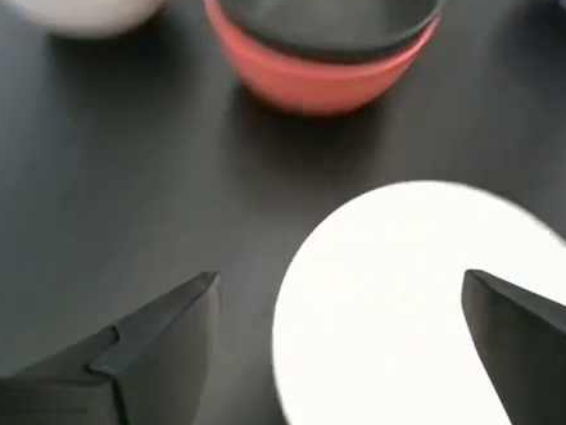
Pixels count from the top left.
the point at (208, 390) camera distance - 22.9 centimeters
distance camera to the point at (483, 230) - 21.8 centimeters
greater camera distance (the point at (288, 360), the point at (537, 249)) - the point at (537, 249)
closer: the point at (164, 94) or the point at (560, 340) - the point at (560, 340)
